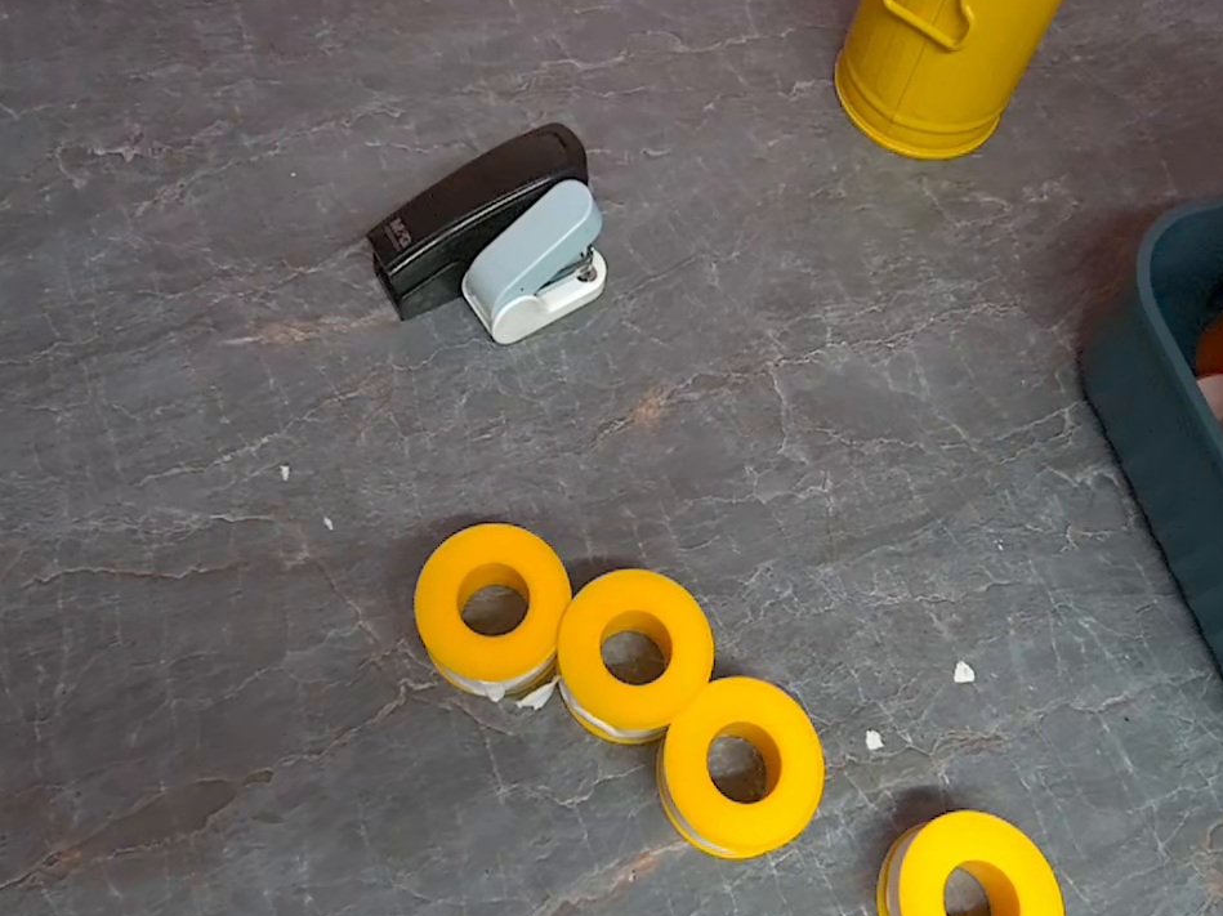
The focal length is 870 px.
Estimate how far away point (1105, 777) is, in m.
0.343
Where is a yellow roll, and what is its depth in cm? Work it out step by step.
Position in the image: (737, 707)
Edges: (681, 832), (803, 710)
Size in pixels = √((803 - 681)² + (832 - 710)²) = 173 px
Real size ≈ 6.1 cm
Depth = focal length × real size / size in pixels = 870 × 6.1 / 173 = 30.7 cm
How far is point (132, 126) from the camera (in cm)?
41.9
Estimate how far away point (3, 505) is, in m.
0.344
